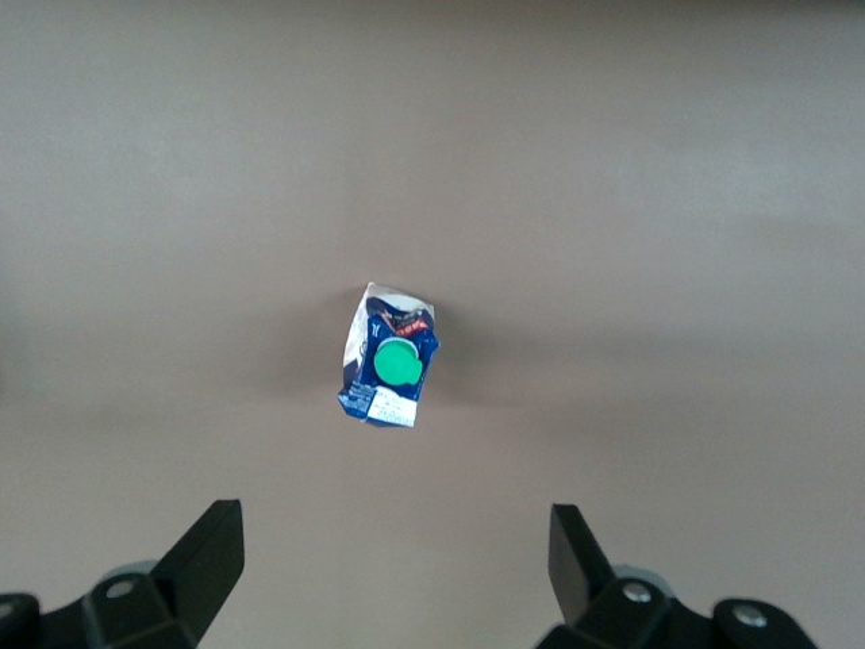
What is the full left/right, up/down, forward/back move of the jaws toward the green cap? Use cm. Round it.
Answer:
1 centimetre left, 1 centimetre up, 22 centimetres forward.
